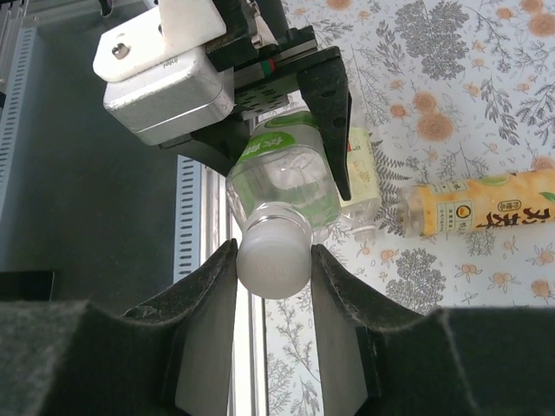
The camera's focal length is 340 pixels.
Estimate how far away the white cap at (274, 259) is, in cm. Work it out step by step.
Actual span ~ 3.4 cm
Edge pixels: (274, 217), (274, 298)
Span in pixels = 298 - 217 = 81 px
Distance = focal length * actual span / span in pixels = 340 * 3.4 / 81 = 14.3 cm
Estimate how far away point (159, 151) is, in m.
0.561
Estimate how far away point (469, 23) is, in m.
0.512
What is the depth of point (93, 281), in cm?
51.6
